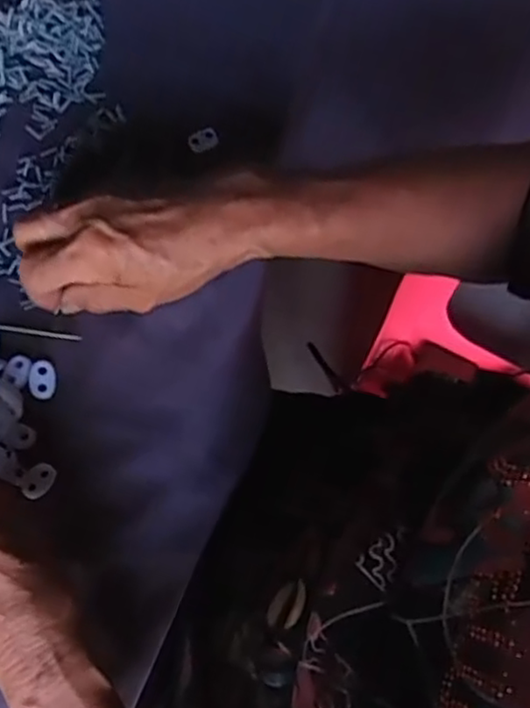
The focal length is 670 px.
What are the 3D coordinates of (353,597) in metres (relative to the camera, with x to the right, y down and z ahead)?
(0.040, 0.110, 0.293)

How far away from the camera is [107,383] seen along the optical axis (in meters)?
0.390

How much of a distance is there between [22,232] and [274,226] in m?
0.137

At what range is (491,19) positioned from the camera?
602 mm

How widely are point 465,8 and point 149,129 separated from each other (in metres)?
0.275

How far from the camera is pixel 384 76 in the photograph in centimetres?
63.4

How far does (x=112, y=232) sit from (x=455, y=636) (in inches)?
9.84

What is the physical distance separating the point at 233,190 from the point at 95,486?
176mm

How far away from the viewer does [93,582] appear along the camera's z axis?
33.2 centimetres

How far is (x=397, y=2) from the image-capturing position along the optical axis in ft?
1.943

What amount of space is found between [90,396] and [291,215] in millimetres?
148

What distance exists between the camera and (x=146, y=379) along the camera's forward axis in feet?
1.282

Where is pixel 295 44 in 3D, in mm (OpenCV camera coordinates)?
(18, -234, 608)

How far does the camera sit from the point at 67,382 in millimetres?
390

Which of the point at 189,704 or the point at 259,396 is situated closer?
the point at 189,704

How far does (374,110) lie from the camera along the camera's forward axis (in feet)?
2.149

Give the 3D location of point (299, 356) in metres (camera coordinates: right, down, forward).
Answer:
(0.046, 0.014, 1.057)

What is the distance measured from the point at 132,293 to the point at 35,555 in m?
0.157

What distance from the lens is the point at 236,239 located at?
0.376 metres
